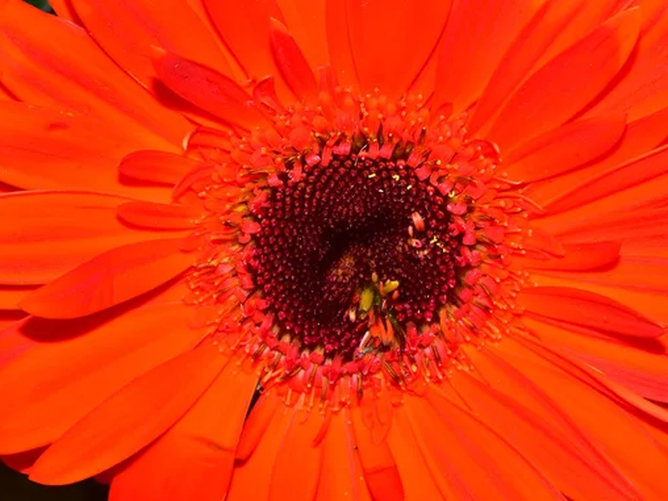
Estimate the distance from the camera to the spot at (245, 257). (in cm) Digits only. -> 16.3
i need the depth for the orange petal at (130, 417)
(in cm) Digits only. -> 14.5
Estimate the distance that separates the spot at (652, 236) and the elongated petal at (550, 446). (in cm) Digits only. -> 2.5
